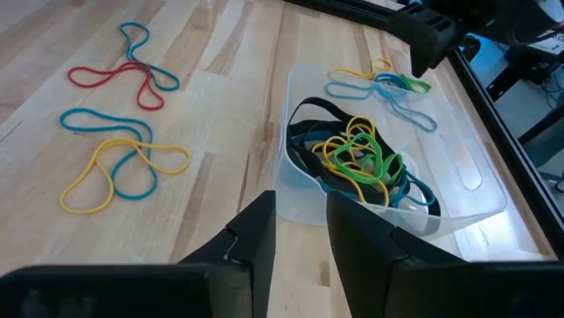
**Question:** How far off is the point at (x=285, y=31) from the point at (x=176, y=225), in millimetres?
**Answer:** 380 mm

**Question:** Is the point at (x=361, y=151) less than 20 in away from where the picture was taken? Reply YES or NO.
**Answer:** YES

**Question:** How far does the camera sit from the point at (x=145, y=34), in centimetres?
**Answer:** 38.6 cm

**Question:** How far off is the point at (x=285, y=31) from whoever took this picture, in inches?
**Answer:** 19.1 in

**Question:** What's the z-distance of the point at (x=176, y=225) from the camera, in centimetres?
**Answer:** 23.7 cm

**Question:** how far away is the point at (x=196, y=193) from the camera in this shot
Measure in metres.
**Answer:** 0.259 m

